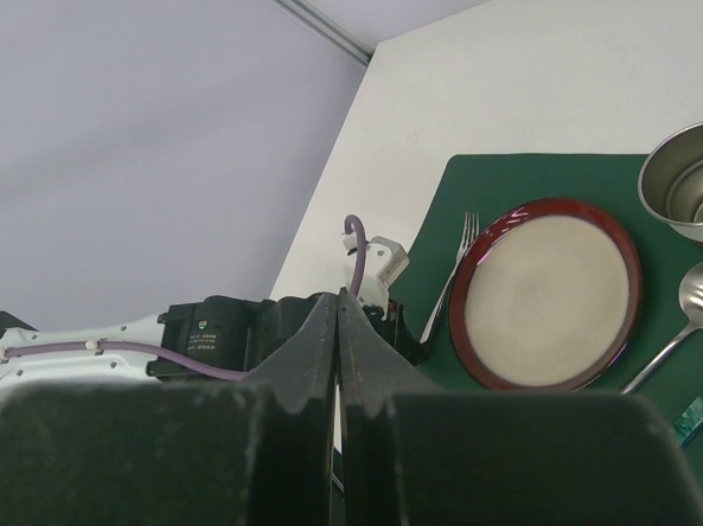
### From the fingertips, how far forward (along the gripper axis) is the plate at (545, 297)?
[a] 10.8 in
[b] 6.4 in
[b] 6.4 in

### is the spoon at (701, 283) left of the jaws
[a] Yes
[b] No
[b] No

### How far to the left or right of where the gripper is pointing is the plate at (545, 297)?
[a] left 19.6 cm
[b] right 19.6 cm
[b] right 19.6 cm

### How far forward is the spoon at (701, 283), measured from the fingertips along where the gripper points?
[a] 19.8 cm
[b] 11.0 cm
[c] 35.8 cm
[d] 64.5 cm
[b] 11.0 cm

